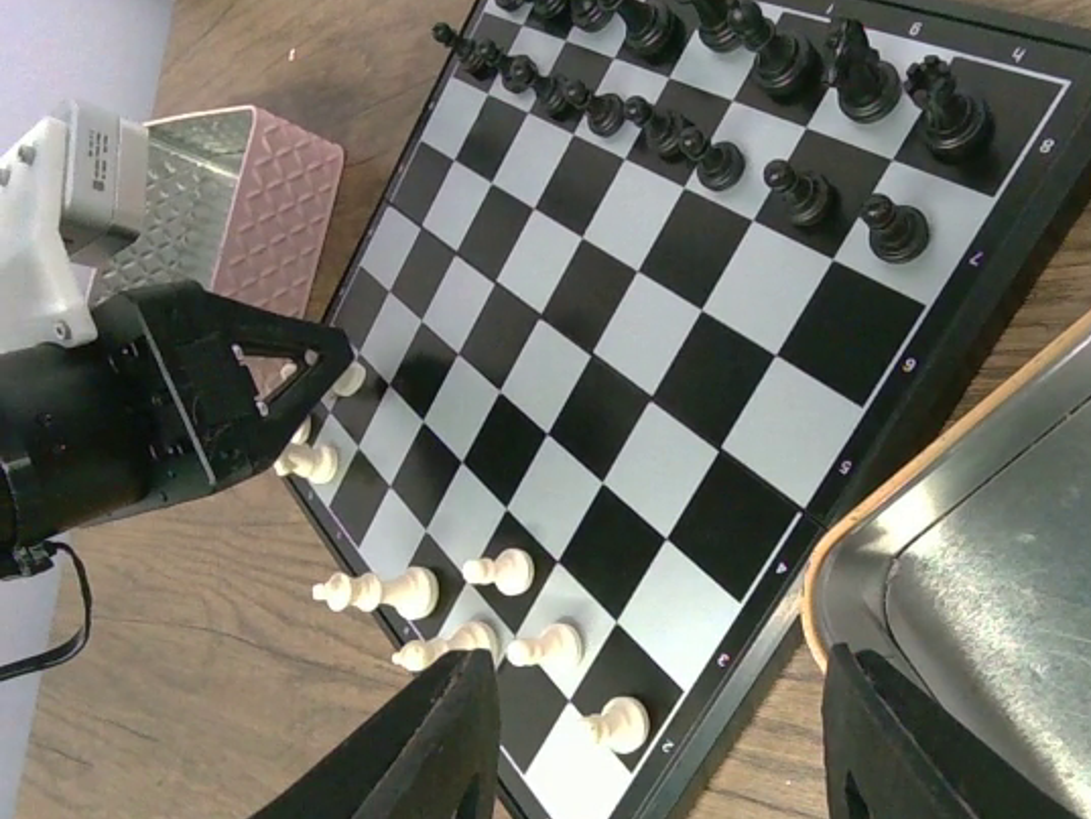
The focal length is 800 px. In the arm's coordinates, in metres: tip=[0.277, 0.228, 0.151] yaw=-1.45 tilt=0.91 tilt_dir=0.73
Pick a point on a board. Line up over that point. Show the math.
Board: pixel (638, 381)
Spot straight below the gripper: (974, 663)
Offset right in the image ≈ -0.092 m
Offset up in the image ≈ 0.088 m
Image right, in the arm's axes = (cos(yaw), sin(yaw)) = (cos(-1.45), sin(-1.45)) = (0.121, -0.993)
Image up, in the arm's axes = (-sin(yaw), cos(yaw)) = (0.993, 0.121)
Move = offset right × image right + offset up × image up = -0.092 × (0.121, -0.993) + 0.088 × (0.993, 0.121) = (0.076, 0.102) m
New position = tip + move = (0.277, 0.228) + (0.076, 0.102) = (0.353, 0.330) m
Length of the move = √(0.076² + 0.102²) = 0.127 m
Lined up to begin with (within 0.02 m)? 0.127 ≥ 0.02, so no
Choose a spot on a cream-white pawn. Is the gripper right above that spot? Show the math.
Cream-white pawn: pixel (508, 570)
Spot straight below the gripper: (974, 663)
Offset right in the image ≈ -0.142 m
Offset up in the image ≈ 0.028 m
Image right, in the arm's axes = (cos(yaw), sin(yaw)) = (cos(-1.45), sin(-1.45)) = (0.121, -0.993)
Image up, in the arm's axes = (-sin(yaw), cos(yaw)) = (0.993, 0.121)
Move = offset right × image right + offset up × image up = -0.142 × (0.121, -0.993) + 0.028 × (0.993, 0.121) = (0.011, 0.144) m
New position = tip + move = (0.277, 0.228) + (0.011, 0.144) = (0.288, 0.372) m
Length of the move = √(0.011² + 0.144²) = 0.144 m
Lined up (within 0.02 m)? 0.144 ≥ 0.02, so no
